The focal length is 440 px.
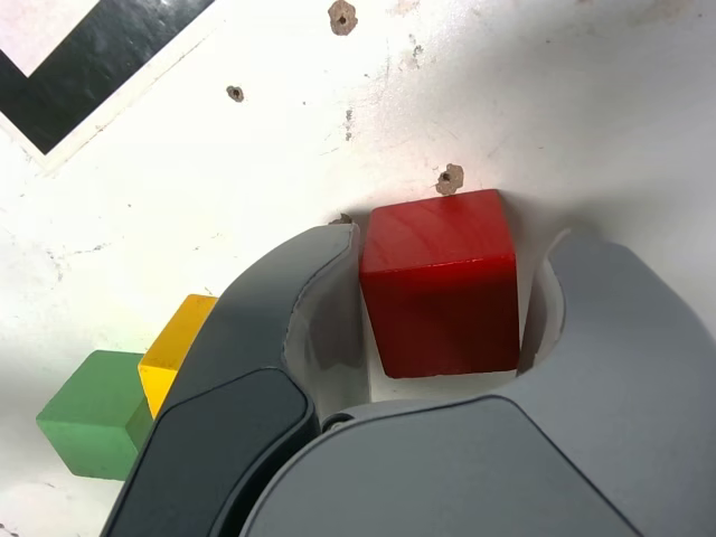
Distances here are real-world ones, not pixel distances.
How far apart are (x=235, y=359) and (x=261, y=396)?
1.1 centimetres

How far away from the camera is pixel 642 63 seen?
11.3cm

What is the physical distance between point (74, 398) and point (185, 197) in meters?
0.104

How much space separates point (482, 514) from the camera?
4.9cm

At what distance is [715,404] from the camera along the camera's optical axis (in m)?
0.059

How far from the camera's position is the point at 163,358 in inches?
5.83

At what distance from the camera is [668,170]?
0.416ft

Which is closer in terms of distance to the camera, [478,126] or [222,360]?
[222,360]

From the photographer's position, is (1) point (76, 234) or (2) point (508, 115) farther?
(1) point (76, 234)

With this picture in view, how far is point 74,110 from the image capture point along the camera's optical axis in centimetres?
14.0

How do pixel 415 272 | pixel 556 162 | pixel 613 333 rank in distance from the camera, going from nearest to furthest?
pixel 613 333 → pixel 415 272 → pixel 556 162

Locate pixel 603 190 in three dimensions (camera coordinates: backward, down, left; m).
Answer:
(-0.133, -0.024, -0.076)

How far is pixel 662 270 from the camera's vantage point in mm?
144

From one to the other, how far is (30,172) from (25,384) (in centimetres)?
13.4

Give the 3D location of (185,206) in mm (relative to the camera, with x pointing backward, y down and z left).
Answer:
(-155, -22, 60)

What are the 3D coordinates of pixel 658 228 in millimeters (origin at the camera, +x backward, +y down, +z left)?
(-137, -13, -96)

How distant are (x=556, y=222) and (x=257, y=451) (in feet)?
0.389

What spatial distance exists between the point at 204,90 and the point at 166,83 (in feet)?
0.039

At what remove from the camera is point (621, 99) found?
11.8cm

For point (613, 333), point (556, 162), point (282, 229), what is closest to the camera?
point (613, 333)

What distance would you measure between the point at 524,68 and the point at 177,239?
129mm

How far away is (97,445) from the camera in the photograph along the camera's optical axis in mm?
179
